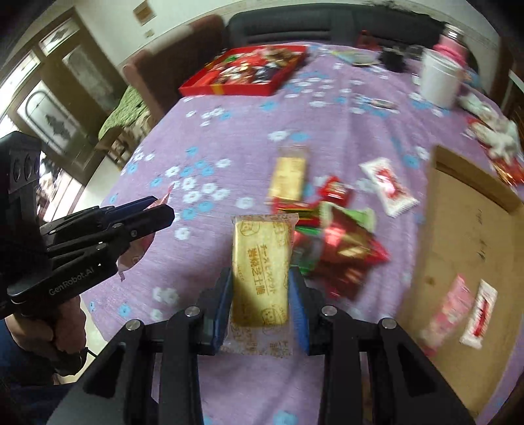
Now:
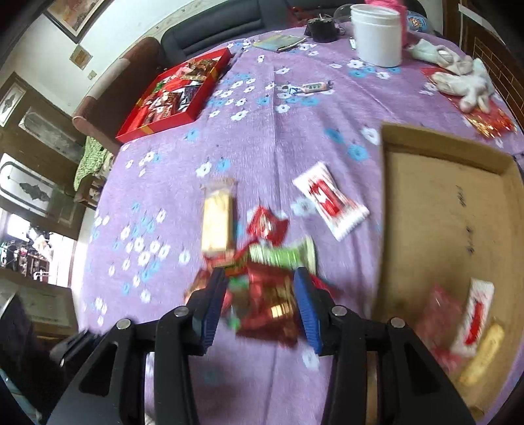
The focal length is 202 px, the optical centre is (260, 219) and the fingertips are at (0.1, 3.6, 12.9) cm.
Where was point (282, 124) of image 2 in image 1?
[355, 122]
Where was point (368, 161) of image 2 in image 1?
[418, 170]
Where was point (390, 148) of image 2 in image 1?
[438, 166]
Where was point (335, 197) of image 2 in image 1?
[394, 185]
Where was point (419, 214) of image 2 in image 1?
[449, 219]
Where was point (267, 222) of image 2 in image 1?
[339, 188]
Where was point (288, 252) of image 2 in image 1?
[356, 213]
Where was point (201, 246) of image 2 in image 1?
[267, 195]
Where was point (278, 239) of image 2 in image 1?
[345, 203]
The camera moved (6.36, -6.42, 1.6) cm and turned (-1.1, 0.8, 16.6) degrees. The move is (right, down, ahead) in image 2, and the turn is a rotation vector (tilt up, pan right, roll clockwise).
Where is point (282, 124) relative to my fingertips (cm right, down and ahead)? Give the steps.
Match in image 1: (355, 122)
Lens distortion: too large to triangulate
Estimated depth ≈ 23.7 cm
Right of the camera ≈ 2.8 cm
Down from the camera ≈ -12.2 cm
Offset = (right, down, depth) − fingertips = (2.8, -12.2, 23.7) − (0.1, 3.6, 12.9) = (2.7, -15.8, 10.8) cm
Is that point where the fingertips would close? no
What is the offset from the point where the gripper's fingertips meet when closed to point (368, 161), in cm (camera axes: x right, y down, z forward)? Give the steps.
Match in image 1: (418, 170)
Lens distortion: too large to triangulate
Estimated depth ≈ 18.7 cm
Right of the camera ≈ 11.6 cm
Down from the camera ≈ -6.3 cm
Offset = (right, down, depth) − fingertips = (11.6, -6.3, 18.7) − (0.1, 3.6, 12.9) = (11.5, -9.9, 5.8) cm
Is that point where the fingertips would close? no
